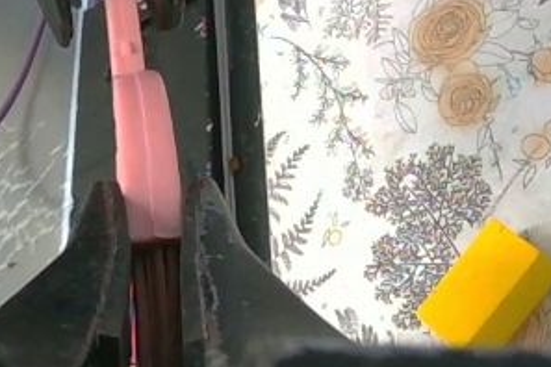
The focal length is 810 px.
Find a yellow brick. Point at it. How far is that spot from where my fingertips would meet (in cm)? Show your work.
Where the fingertips would meet: pixel (158, 195), depth ≈ 14.9 cm
Yellow brick: pixel (498, 282), depth ≈ 30.3 cm
Ahead = object depth - fingertip depth = 30.3 - 14.9 = 15.4 cm
Right of the fingertips ≈ 12.8 cm
Down from the fingertips ≈ 5.2 cm
Total distance = √(ahead² + right² + down²) = √(15.4² + 12.8² + 5.2²) = 20.7 cm
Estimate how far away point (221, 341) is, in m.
0.074
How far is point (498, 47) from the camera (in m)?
0.375
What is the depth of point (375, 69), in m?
0.419
